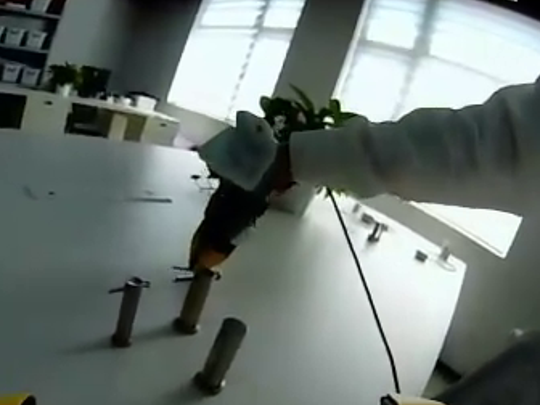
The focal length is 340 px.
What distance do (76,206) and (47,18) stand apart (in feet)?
17.536

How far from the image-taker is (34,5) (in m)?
3.535

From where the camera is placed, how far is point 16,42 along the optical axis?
3568mm

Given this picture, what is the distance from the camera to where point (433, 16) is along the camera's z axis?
2.317 metres

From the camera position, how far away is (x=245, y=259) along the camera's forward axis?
53.4cm

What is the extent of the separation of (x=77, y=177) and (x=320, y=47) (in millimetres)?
2827

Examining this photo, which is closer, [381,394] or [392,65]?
[381,394]

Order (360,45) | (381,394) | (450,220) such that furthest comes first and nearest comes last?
(360,45) > (450,220) > (381,394)

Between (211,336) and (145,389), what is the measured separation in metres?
0.105

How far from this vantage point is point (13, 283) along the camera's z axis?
24.9cm

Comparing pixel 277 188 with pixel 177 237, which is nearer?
pixel 277 188

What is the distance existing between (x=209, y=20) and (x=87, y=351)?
15.071 ft

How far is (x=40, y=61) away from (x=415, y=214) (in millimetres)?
5242

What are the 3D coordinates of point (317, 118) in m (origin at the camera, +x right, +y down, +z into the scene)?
(0.146, -0.250, 0.987)

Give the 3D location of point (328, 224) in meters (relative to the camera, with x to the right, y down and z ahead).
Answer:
(0.188, 0.065, 1.077)

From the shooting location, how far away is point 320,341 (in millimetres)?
387

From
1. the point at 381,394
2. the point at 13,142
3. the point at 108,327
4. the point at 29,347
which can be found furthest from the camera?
the point at 13,142

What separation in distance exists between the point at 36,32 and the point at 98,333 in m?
5.459

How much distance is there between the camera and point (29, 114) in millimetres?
2285

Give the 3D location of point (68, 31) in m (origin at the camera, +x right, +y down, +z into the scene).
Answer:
(-2.916, -2.831, 4.142)

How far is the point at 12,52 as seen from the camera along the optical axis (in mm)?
3615

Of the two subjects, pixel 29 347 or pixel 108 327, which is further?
pixel 108 327

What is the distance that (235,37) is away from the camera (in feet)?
12.148
